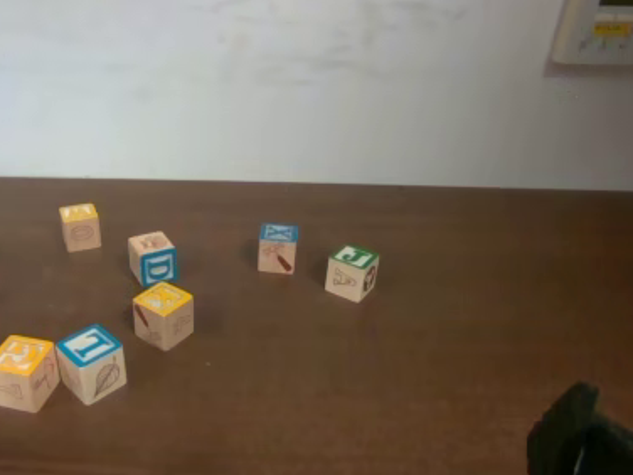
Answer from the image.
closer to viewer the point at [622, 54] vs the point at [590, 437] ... the point at [590, 437]
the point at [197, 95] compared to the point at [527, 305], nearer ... the point at [527, 305]
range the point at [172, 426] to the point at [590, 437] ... 26.4 centimetres
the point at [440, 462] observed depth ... 31.5 centimetres
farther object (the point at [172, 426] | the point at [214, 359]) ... the point at [214, 359]
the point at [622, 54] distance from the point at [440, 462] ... 50.9 centimetres
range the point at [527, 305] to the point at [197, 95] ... 38.2 centimetres
